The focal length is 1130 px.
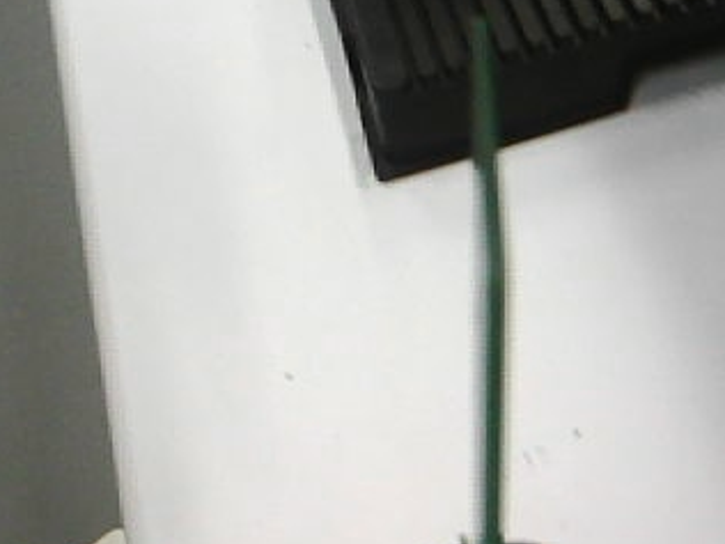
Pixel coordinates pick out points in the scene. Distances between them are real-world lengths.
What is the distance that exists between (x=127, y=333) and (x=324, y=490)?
9.2cm

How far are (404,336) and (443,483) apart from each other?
0.053 metres

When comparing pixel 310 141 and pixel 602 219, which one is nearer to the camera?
pixel 602 219

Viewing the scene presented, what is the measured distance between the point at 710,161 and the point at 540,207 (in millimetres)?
60

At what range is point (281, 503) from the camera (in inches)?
13.58

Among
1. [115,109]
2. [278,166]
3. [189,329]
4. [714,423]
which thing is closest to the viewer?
[714,423]

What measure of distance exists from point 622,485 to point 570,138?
0.427 ft

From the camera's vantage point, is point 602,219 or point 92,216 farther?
point 92,216

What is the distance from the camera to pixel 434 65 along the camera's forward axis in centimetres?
37.7

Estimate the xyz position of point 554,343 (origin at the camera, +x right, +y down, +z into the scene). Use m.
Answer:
(0.061, 0.023, 0.355)

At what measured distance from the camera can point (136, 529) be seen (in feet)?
1.150

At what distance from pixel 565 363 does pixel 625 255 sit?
0.044 metres

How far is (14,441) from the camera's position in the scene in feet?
4.205

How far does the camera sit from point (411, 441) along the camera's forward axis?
348 mm

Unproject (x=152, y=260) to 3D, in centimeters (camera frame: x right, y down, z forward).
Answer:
(-7.3, -0.4, 40.3)

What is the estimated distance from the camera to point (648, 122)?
0.393 meters

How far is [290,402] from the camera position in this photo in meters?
0.363

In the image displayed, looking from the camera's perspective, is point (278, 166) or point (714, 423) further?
point (278, 166)

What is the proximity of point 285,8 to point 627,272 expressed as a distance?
0.593 ft

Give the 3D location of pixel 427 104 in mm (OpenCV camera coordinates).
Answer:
(22, -56, 384)

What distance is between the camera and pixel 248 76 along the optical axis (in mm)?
440

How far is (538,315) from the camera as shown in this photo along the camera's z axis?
362 mm

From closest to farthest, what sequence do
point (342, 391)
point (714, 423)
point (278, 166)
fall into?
point (714, 423) < point (342, 391) < point (278, 166)
